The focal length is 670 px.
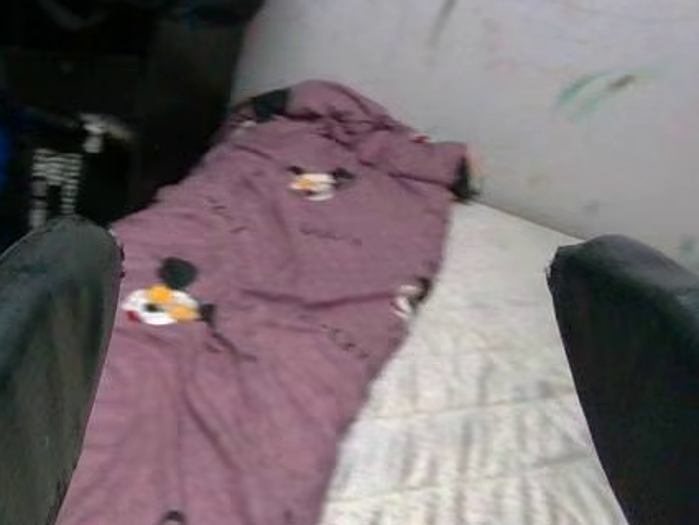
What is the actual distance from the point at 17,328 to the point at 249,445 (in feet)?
1.91

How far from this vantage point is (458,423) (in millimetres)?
781

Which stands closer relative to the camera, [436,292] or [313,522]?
[313,522]

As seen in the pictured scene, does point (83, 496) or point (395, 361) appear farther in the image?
point (395, 361)

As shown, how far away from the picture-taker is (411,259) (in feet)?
3.37

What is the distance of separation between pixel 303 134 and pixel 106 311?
1.23 meters

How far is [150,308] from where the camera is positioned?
77.1 cm

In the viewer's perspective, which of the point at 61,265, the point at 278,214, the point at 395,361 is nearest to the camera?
the point at 61,265

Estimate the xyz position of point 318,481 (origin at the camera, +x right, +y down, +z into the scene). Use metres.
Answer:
(-0.030, 0.198, 0.622)

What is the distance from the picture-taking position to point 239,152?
3.895ft

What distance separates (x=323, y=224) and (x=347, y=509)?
1.646 ft

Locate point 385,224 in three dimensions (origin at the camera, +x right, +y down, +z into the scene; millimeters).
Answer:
(57, -63, 1100)

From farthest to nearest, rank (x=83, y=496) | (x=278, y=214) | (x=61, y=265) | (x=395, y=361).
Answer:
(x=278, y=214)
(x=395, y=361)
(x=83, y=496)
(x=61, y=265)

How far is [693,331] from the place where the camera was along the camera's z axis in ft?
0.24

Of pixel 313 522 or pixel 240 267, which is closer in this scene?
pixel 313 522

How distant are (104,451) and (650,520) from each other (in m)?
0.57

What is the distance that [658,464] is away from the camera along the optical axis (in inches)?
3.19

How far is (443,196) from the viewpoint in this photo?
1271 mm

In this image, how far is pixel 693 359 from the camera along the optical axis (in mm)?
73

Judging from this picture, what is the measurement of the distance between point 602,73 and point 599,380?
132.0 centimetres

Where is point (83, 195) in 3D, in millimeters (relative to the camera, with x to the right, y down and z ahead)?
(-519, -131, 1259)

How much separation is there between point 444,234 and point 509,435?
44.1 centimetres

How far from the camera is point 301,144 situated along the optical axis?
1.26 meters
